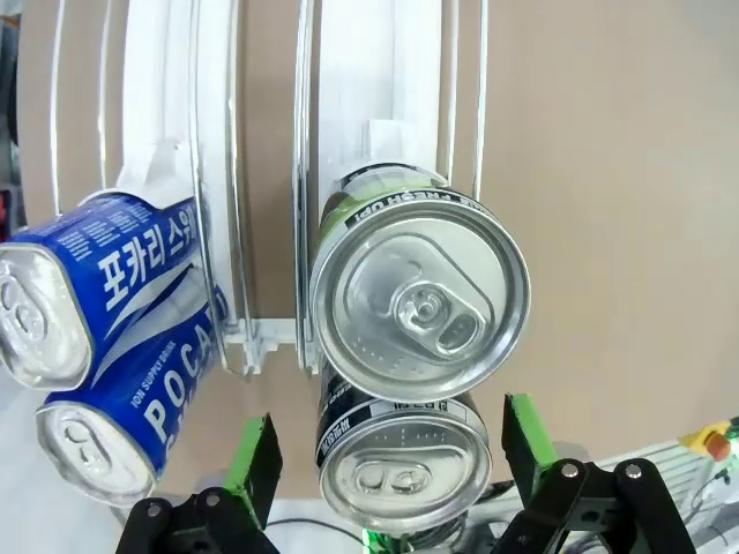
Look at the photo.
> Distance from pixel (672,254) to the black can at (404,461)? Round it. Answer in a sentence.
In the real scene, the black can at (404,461) and pixel (672,254) are separated by 11 in, point to point.
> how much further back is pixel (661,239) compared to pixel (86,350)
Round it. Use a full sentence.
The depth of pixel (661,239) minus the depth of pixel (86,350) comes out to 6 in.
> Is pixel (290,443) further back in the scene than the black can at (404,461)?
Yes.
